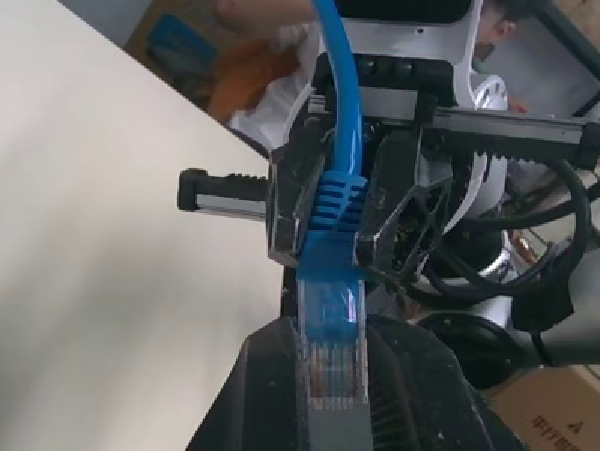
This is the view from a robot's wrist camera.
From the camera's point of view, is point x=321, y=172 more than 8.5cm away? Answer yes or no.
Yes
From the camera's point of view, is point x=275, y=393 more than 3.5cm away? Answer yes or no.
Yes
From the camera's point of view, is point x=32, y=442 more than 10cm away? Answer yes or no.
Yes
